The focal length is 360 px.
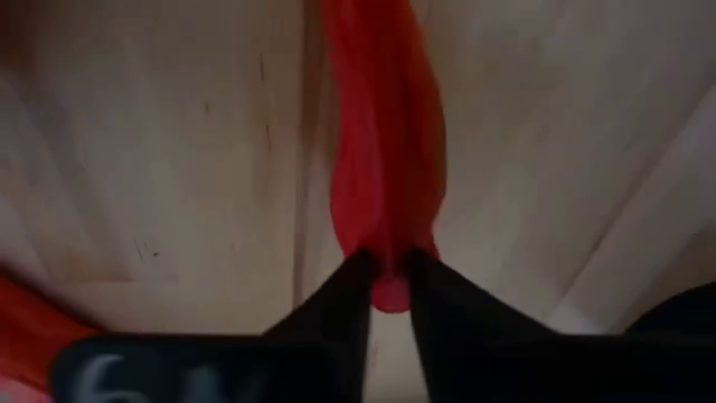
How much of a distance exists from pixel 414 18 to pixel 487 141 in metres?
0.05

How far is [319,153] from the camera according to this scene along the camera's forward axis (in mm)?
122

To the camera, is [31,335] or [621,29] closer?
[621,29]

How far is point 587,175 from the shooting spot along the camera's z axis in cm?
14.4

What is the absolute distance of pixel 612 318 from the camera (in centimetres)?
21.5

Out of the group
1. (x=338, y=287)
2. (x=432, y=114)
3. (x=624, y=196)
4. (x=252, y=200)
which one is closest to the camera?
(x=338, y=287)

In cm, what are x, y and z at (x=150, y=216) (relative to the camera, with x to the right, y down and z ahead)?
(-7.5, 0.4, 12.8)

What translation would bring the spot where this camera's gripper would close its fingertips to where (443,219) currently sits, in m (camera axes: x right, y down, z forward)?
(0.024, -0.013, 0.038)

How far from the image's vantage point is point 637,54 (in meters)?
0.12

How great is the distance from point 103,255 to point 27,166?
0.04m

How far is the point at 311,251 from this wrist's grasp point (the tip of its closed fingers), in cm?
4.9

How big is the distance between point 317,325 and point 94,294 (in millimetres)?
133

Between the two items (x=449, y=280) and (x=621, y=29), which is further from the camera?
(x=621, y=29)

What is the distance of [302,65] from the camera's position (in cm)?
10.4

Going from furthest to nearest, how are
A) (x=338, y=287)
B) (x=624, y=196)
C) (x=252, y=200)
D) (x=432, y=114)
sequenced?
(x=624, y=196) > (x=252, y=200) > (x=432, y=114) > (x=338, y=287)

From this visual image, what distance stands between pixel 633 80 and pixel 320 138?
0.11 metres

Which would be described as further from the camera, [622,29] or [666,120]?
[666,120]

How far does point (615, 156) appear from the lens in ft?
0.46

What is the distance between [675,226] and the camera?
0.17 meters

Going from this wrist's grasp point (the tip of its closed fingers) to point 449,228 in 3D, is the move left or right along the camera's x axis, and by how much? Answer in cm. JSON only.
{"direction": "right", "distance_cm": 2.7}

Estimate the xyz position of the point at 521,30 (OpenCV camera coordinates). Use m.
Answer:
(0.048, -0.052, 0.107)

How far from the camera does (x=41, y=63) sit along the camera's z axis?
0.311 feet

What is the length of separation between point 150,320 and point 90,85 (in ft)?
0.35

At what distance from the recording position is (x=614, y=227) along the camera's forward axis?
6.52 inches

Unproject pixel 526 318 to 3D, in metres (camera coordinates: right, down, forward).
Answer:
(0.030, 0.021, 0.066)

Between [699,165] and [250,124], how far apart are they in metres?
0.18

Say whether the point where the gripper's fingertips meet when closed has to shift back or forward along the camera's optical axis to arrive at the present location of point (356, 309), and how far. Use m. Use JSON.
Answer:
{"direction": "back", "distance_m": 0.041}
